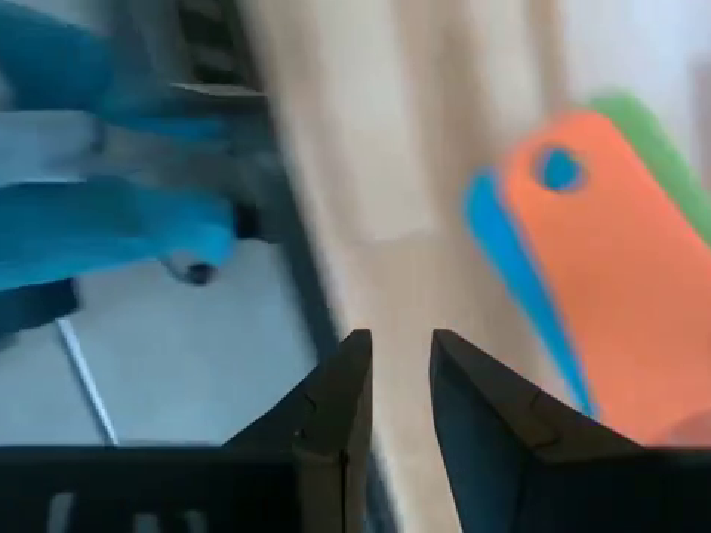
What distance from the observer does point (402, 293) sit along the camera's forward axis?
0.197m

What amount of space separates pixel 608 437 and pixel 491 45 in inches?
5.30

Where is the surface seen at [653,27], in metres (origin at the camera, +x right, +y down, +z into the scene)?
(0.087, -0.070, 0.140)

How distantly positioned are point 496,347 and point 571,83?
9.7cm

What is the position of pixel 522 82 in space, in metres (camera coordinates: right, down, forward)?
(0.054, -0.060, 0.158)

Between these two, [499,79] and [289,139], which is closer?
[499,79]

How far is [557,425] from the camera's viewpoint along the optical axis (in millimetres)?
65

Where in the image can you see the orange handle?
(633, 282)

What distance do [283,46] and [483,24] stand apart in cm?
7.4

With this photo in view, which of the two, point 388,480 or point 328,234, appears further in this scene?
point 388,480

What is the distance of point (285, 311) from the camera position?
218 millimetres

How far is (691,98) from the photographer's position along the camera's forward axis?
142 mm

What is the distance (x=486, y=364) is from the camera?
0.283ft

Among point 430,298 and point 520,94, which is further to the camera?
point 430,298

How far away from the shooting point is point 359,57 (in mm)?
174

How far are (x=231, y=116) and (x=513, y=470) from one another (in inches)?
6.55

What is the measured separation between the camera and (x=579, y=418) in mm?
67

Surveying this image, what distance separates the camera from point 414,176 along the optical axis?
18.0 cm
